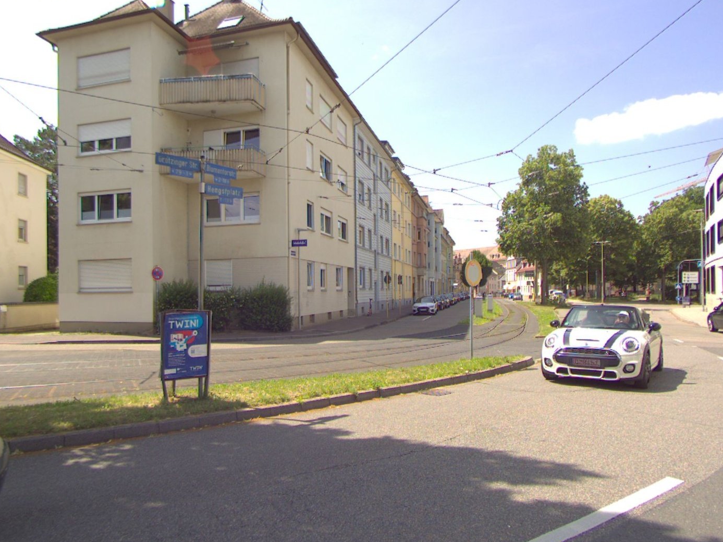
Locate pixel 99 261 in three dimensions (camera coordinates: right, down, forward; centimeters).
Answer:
(-1188, -40, 2230)

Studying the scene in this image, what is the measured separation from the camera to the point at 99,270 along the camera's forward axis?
22.2 m

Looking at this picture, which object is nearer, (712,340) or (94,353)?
(94,353)

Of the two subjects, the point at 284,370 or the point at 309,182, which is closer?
the point at 284,370

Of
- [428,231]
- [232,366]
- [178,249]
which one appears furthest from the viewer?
[428,231]

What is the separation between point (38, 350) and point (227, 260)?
1045 cm

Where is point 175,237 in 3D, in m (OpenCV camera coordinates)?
(-8.80, -1.51, 23.52)

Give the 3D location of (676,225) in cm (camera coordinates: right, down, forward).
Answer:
(4878, -678, 8527)

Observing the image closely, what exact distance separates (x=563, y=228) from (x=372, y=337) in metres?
47.5

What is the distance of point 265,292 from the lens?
2249cm

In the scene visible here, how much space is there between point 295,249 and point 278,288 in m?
2.46

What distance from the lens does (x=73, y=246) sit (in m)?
22.4

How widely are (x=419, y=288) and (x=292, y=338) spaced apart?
5610cm

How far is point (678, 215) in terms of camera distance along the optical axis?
83252mm

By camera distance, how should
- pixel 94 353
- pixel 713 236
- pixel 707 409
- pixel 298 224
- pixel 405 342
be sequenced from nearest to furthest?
pixel 707 409, pixel 94 353, pixel 405 342, pixel 298 224, pixel 713 236

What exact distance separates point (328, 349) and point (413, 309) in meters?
27.6

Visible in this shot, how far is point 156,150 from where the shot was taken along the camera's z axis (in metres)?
6.51

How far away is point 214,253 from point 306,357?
40.6 ft

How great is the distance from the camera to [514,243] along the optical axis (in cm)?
5825

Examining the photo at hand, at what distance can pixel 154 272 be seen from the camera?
2173 centimetres

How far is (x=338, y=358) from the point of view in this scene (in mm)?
13159

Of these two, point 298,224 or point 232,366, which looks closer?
point 232,366

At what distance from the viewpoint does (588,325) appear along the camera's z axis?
32.7ft
